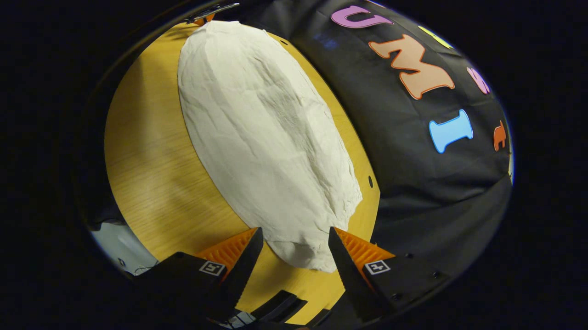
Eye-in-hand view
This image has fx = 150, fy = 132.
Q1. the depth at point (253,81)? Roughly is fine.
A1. Roughly 18 centimeters.

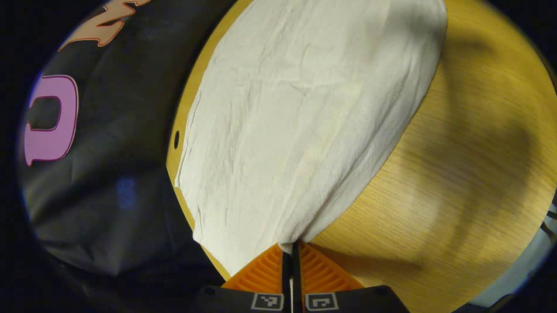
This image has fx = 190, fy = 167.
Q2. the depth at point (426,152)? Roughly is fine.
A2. Roughly 8 centimeters.

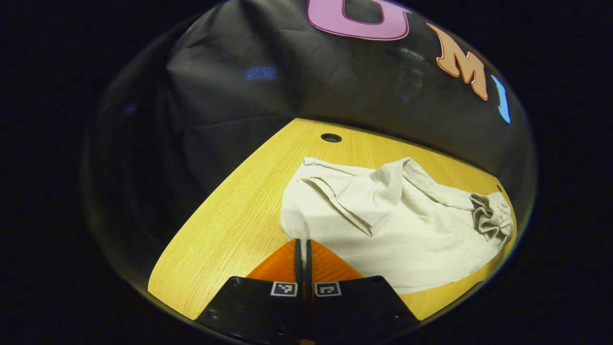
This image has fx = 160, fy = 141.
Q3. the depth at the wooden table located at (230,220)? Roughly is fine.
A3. Roughly 17 centimeters.

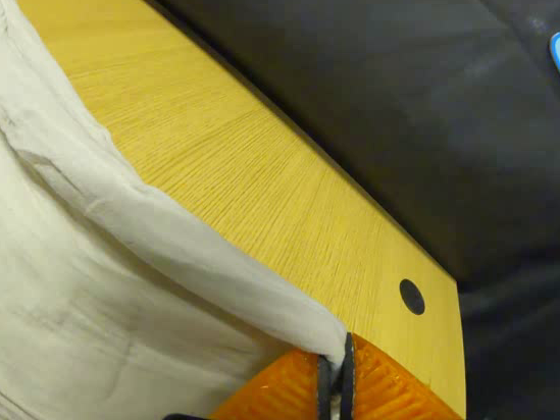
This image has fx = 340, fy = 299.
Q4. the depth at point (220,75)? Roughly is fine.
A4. Roughly 41 centimeters.

